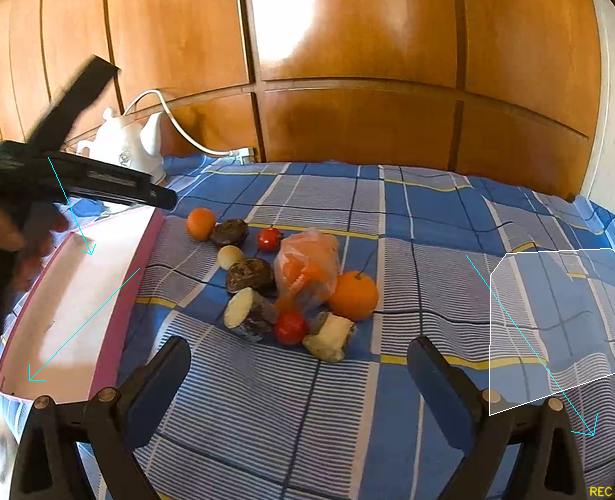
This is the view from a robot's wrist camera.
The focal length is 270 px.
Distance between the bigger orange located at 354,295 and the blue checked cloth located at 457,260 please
5.8 inches
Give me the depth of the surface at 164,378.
3.0 inches
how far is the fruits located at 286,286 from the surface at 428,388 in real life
5.8 inches
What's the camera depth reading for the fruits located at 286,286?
8.5 inches
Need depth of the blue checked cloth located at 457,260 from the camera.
10.6 inches
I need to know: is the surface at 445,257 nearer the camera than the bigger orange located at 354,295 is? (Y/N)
N
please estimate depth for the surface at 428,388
3.2 inches
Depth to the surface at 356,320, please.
8.6 inches
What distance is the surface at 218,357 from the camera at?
7.2 inches
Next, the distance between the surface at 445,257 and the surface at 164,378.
11.2 inches
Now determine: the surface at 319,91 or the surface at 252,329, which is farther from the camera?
The surface at 319,91
